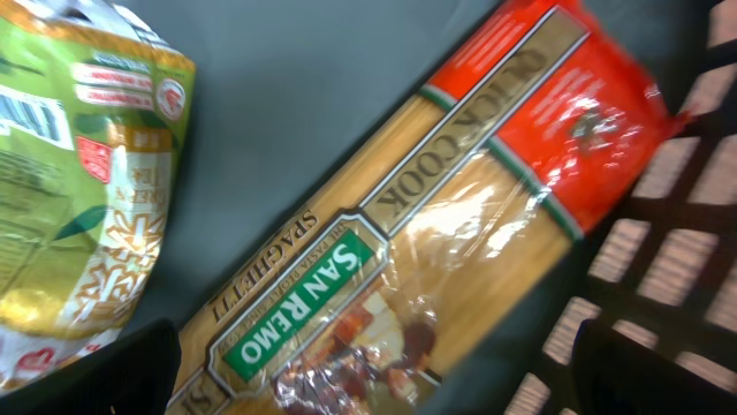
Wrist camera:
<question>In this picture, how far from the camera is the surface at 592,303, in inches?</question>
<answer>5.4</answer>
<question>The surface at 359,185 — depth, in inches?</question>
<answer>5.6</answer>
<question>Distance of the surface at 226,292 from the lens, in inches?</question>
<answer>5.8</answer>
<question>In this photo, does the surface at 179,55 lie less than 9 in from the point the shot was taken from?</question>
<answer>yep</answer>
